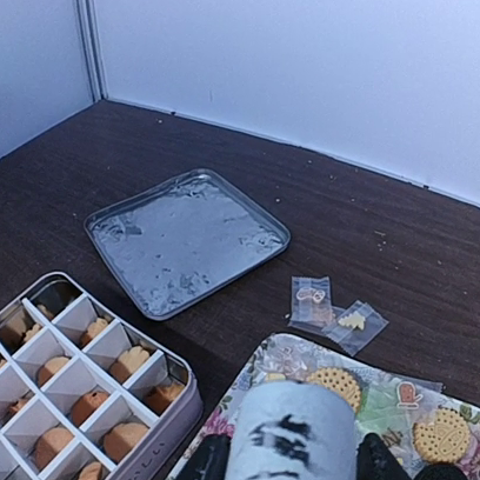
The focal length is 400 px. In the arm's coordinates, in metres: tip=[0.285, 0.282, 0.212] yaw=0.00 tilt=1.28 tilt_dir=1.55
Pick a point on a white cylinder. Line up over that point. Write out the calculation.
White cylinder: pixel (292, 461)
Going straight down, the gripper lands at: (292, 452)
Offset right in the picture ≈ -0.001 m
Offset up in the picture ≈ -0.014 m
Picture right, in the arm's axes = (cos(yaw), sin(yaw)) = (cos(0.00), sin(0.00)) = (1.000, 0.000)
Picture up, in the arm's axes = (-sin(yaw), cos(yaw)) = (0.000, 1.000)
Move = offset right × picture right + offset up × picture up = -0.001 × (1.000, 0.000) + (-0.014) × (0.000, 1.000) = (-0.001, -0.014) m
Target = tip + move = (0.285, 0.282) + (-0.001, -0.014) = (0.284, 0.268) m
Length of the move = √((-0.001)² + (-0.014)²) = 0.014 m
Lined up before the move (within 0.02 m)? 0.014 < 0.02, so yes
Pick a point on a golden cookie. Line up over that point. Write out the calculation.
Golden cookie: pixel (442, 440)
Going straight down, the gripper lands at: (292, 452)
Offset right in the picture ≈ 0.124 m
Offset up in the picture ≈ 0.064 m
Picture right, in the arm's axes = (cos(yaw), sin(yaw)) = (cos(0.00), sin(0.00)) = (1.000, 0.000)
Picture up, in the arm's axes = (-sin(yaw), cos(yaw)) = (0.000, 1.000)
Move = offset right × picture right + offset up × picture up = 0.124 × (1.000, 0.000) + 0.064 × (0.000, 1.000) = (0.124, 0.064) m
Target = tip + move = (0.285, 0.282) + (0.124, 0.064) = (0.409, 0.346) m
Length of the move = √(0.124² + 0.064²) = 0.140 m
Lined up before the move (within 0.02 m)? 0.140 ≥ 0.02, so no
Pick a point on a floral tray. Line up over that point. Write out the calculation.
Floral tray: pixel (395, 402)
Going straight down, the gripper lands at: (292, 452)
Offset right in the picture ≈ 0.090 m
Offset up in the picture ≈ 0.100 m
Picture right, in the arm's axes = (cos(yaw), sin(yaw)) = (cos(0.00), sin(0.00)) = (1.000, 0.000)
Picture up, in the arm's axes = (-sin(yaw), cos(yaw)) = (0.000, 1.000)
Move = offset right × picture right + offset up × picture up = 0.090 × (1.000, 0.000) + 0.100 × (0.000, 1.000) = (0.090, 0.100) m
Target = tip + move = (0.285, 0.282) + (0.090, 0.100) = (0.375, 0.382) m
Length of the move = √(0.090² + 0.100²) = 0.135 m
Lined up before the move (within 0.02 m)? 0.135 ≥ 0.02, so no
